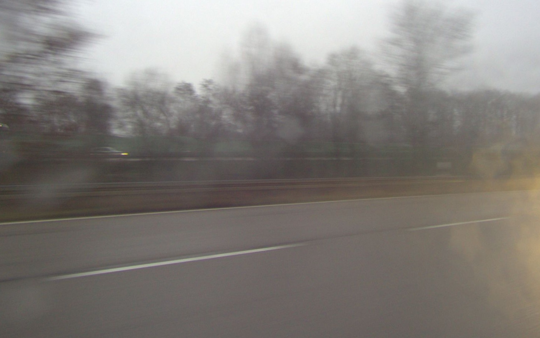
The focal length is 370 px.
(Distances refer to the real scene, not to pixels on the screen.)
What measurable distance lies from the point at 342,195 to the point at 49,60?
11.0 metres

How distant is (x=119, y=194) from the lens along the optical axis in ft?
31.1

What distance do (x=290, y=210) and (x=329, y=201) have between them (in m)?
2.75

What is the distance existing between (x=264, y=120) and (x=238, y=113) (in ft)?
6.63

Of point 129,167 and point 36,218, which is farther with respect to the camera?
point 129,167

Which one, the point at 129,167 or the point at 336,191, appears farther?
the point at 129,167

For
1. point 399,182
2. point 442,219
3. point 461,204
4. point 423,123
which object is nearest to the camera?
point 442,219

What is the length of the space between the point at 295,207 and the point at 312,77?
23.6 m

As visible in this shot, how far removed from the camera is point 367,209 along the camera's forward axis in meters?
9.49

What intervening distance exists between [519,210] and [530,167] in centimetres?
1194

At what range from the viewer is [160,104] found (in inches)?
1129

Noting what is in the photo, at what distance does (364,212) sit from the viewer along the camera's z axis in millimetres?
8964

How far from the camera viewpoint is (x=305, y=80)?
24821 mm

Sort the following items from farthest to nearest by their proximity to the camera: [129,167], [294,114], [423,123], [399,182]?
[129,167]
[294,114]
[423,123]
[399,182]

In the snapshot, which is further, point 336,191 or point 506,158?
point 506,158

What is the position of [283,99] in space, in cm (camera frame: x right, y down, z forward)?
(91, -452, 2480)

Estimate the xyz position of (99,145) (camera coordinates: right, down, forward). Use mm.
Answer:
(-13328, -1797, 28602)

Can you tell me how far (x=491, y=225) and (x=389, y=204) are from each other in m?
2.71

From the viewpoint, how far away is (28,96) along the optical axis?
12.2m

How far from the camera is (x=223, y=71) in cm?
2676

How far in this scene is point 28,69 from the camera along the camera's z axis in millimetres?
14318

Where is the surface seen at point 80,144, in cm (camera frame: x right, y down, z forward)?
(-767, -96, 1478)

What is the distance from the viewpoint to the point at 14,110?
42.4ft
